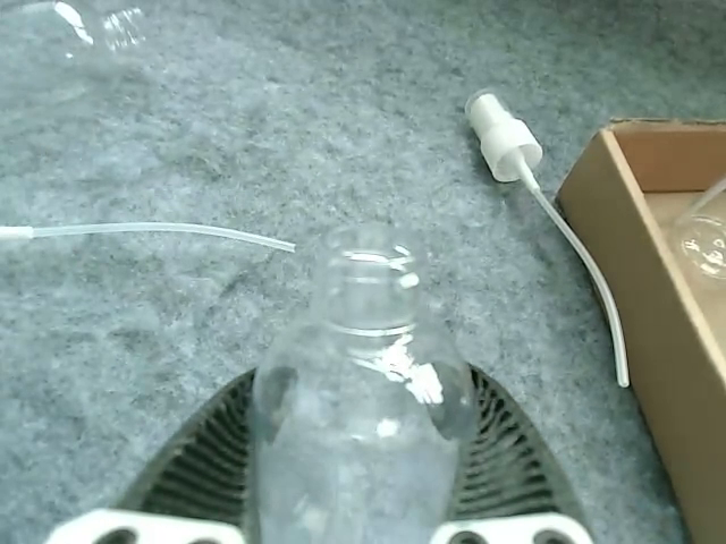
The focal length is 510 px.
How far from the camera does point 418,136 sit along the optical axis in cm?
24.0

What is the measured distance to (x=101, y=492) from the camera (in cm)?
15.1

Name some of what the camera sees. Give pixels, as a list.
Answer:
- uncapped clear bottle (363, 339)

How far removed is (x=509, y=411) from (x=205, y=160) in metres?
0.164

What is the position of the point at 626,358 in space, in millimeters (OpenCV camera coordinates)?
(93, 32, 191)

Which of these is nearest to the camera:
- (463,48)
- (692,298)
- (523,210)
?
(692,298)

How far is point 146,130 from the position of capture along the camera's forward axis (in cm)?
21.7

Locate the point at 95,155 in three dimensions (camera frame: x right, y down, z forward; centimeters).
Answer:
(-11.3, -4.7, 20.7)

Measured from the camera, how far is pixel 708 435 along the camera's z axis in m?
0.157

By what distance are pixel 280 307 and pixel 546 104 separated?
177mm

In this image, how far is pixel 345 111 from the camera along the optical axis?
0.241m

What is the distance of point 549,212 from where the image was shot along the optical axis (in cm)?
21.0

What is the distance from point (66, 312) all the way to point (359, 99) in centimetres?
15.5

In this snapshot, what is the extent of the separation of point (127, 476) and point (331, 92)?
18.2cm

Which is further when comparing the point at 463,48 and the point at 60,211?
the point at 463,48

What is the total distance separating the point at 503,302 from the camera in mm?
201

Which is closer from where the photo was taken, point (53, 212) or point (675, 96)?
point (53, 212)

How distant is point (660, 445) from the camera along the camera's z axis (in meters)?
0.178
